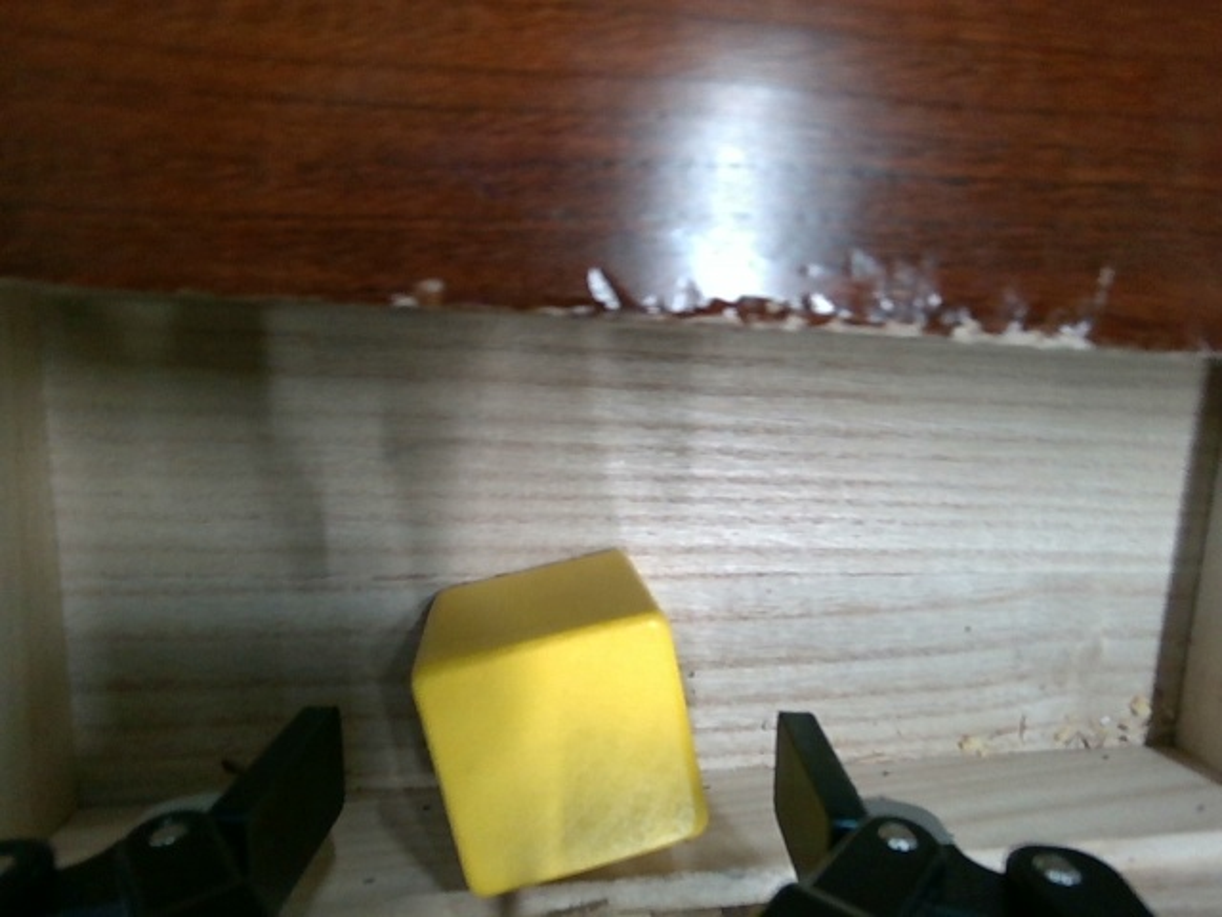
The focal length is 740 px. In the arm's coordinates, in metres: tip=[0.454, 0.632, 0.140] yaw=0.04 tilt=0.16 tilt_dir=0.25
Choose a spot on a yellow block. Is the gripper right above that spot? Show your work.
Yellow block: pixel (554, 738)
Going straight down, the gripper lands at: (567, 730)
Gap right in the picture ≈ -0.005 m
Gap up in the picture ≈ 0.008 m
Picture right, in the arm's axes = (cos(yaw), sin(yaw)) = (cos(0.04), sin(0.04)) = (0.999, 0.040)
Picture up, in the arm's axes = (-sin(yaw), cos(yaw)) = (-0.040, 0.999)
Move = gap right × picture right + gap up × picture up = -0.005 × (0.999, 0.040) + 0.008 × (-0.040, 0.999) = (-0.005, 0.008) m
Target = tip + move = (0.454, 0.632) + (-0.005, 0.008) = (0.449, 0.640) m
Distance to move = √((-0.005)² + 0.008²) = 0.009 m
Lined up (within 0.02 m)? 0.009 < 0.02, so yes
